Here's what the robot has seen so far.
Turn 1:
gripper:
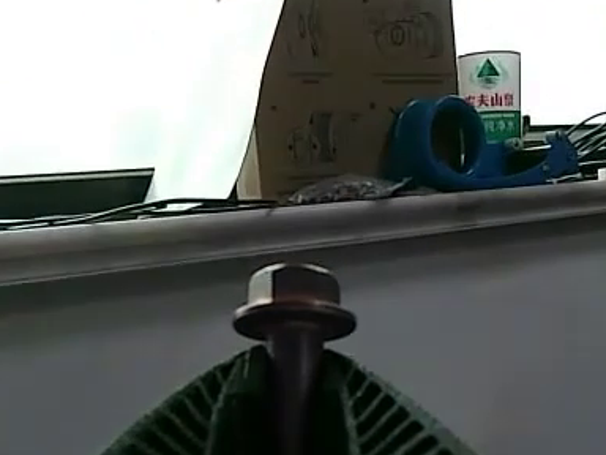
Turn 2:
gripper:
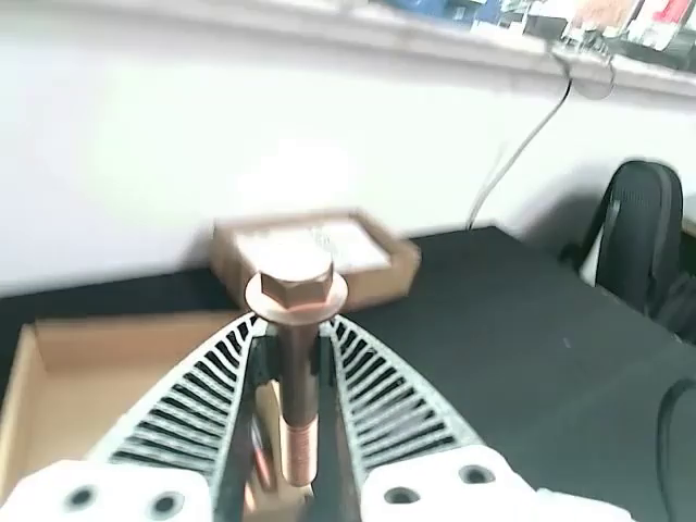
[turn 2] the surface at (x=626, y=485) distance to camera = 429mm
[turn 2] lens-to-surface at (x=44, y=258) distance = 480mm
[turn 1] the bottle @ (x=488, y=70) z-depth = 591mm
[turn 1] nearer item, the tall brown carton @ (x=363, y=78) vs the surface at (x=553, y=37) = The tall brown carton @ (x=363, y=78)
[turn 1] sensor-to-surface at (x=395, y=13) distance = 550mm
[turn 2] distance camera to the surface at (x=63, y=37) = 396mm
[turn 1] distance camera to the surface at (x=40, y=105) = 647mm
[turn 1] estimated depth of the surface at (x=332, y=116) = 523mm
